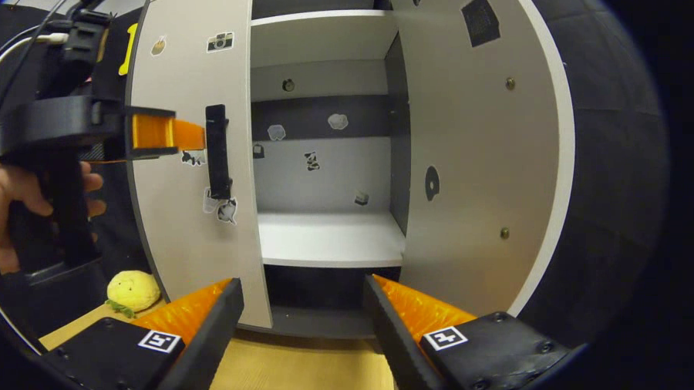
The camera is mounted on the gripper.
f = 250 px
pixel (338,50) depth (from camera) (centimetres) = 47.9
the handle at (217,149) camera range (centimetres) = 28.5
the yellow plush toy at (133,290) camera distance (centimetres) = 47.3
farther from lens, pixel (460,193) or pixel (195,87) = pixel (195,87)
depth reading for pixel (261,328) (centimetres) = 42.9
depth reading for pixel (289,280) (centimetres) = 62.2
